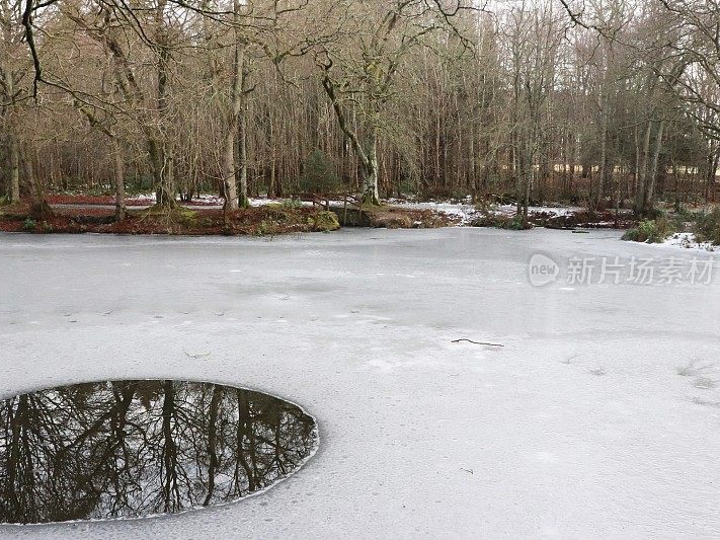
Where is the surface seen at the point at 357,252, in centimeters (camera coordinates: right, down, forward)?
(-5, -37, 1339)

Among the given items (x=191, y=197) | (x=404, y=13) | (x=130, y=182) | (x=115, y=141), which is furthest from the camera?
(x=130, y=182)

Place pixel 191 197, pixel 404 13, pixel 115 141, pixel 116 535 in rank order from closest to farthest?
pixel 116 535
pixel 115 141
pixel 404 13
pixel 191 197

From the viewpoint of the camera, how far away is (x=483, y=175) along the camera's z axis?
3514 centimetres

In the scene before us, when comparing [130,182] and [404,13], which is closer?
[404,13]

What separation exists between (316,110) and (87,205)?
15.4m

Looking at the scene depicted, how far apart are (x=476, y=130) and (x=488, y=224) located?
1320 cm

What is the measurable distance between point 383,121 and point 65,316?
1636cm

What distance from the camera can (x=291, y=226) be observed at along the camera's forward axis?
18153mm

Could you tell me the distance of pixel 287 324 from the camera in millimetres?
6604

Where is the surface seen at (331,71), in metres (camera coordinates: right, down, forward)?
(-1.00, -6.96, 21.84)

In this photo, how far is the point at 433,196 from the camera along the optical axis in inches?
1241

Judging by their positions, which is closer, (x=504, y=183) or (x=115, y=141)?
(x=115, y=141)

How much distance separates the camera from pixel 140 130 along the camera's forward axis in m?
13.3

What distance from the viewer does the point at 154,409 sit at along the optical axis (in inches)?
164

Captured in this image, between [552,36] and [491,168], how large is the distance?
849 centimetres

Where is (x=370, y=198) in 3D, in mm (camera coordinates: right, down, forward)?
(368, -2635, 22855)

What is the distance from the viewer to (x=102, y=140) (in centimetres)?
1766

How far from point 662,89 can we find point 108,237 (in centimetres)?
1439

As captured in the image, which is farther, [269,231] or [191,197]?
[191,197]

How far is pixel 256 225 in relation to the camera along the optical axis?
17.5 metres

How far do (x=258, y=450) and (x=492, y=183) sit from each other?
30.2 m

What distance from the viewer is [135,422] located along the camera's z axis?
3935 mm
